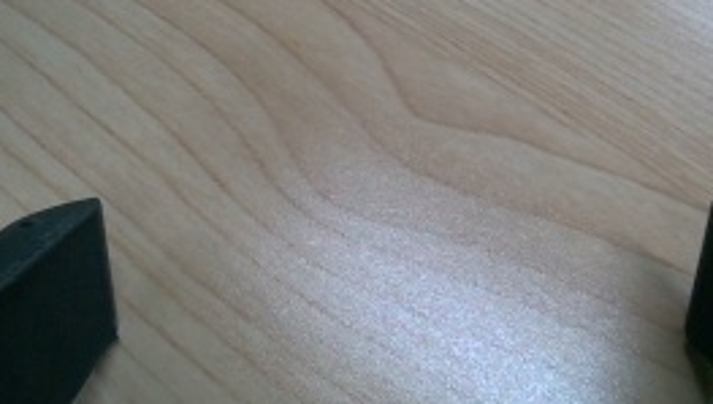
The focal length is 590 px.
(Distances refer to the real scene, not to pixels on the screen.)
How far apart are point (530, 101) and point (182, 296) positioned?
7.7 cm

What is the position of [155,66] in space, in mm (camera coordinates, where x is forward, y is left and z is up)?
(121, 42, 28)

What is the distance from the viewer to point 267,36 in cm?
12.5

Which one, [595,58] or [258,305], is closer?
[258,305]

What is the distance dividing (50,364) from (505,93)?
9.3cm

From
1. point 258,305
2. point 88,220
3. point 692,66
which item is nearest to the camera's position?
point 88,220

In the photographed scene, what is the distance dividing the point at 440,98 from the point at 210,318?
6.1 cm

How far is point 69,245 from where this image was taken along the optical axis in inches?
2.98

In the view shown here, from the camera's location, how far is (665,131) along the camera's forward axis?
0.117 m

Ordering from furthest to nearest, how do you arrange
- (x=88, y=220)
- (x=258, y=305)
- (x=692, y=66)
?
1. (x=692, y=66)
2. (x=258, y=305)
3. (x=88, y=220)

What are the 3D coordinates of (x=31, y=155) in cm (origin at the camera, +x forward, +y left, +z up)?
(11.3, 6.4, 0.9)

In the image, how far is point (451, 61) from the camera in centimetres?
12.3

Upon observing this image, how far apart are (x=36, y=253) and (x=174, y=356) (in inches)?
1.43

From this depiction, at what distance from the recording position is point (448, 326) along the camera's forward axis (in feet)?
0.336

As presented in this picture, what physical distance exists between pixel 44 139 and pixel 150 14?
0.035 meters

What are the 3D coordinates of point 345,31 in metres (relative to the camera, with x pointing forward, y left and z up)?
(0.125, 0.002, 0.037)

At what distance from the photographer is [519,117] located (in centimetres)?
11.8

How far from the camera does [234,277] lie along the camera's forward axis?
0.343 ft

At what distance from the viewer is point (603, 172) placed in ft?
0.373

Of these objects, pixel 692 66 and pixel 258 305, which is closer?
pixel 258 305

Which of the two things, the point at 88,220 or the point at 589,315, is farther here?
the point at 589,315

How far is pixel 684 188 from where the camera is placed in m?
0.113
